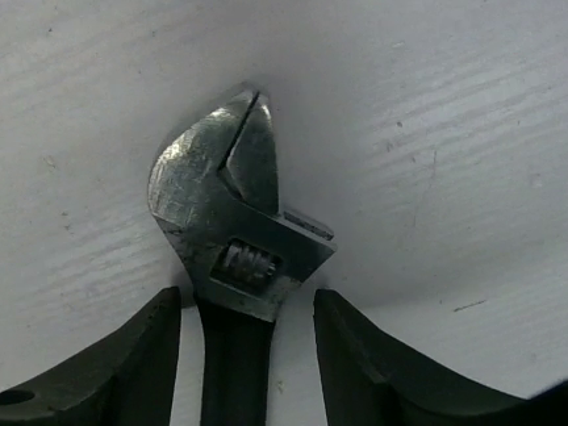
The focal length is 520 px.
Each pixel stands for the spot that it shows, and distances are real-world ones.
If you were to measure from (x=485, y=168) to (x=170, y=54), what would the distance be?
0.084 meters

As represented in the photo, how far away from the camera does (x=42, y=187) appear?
5.26 inches

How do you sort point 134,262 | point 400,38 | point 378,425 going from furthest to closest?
point 134,262
point 400,38
point 378,425

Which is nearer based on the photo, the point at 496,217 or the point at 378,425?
the point at 378,425

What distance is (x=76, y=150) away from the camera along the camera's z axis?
5.11 inches

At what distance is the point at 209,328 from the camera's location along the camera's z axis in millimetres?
148

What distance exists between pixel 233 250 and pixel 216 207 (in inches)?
0.51

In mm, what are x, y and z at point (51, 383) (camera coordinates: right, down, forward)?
(-38, 28, 81)

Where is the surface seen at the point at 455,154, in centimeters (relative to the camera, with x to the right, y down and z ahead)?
(4.3, -1.5, 13.3)

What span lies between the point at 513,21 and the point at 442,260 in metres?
0.062

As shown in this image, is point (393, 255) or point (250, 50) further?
point (393, 255)

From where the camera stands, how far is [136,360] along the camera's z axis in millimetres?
93

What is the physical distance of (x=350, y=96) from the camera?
0.127 m

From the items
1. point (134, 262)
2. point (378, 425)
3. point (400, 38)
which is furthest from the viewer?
point (134, 262)

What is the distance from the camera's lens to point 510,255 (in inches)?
5.71

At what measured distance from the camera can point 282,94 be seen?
0.126 metres

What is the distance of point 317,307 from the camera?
14.4 cm

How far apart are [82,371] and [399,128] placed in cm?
9.1

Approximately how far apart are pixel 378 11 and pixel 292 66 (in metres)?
0.023

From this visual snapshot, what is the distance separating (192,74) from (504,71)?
0.074 metres

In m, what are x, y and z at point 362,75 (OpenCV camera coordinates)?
(0.018, -0.033, 0.125)

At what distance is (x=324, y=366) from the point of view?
0.458 ft

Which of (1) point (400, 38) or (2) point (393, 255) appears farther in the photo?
(2) point (393, 255)
